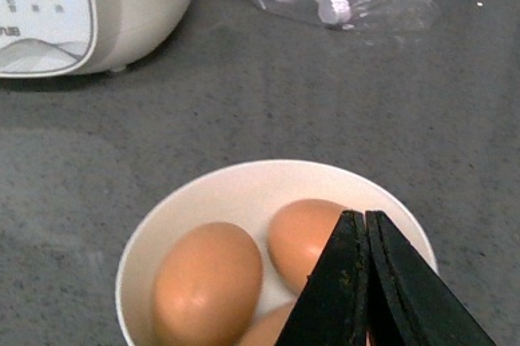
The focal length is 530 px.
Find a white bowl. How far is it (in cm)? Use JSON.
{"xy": [242, 194], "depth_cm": 23.7}
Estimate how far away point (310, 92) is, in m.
0.388
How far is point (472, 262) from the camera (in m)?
0.252
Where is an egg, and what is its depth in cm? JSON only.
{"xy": [209, 274], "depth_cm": 19.4}
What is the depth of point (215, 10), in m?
0.513
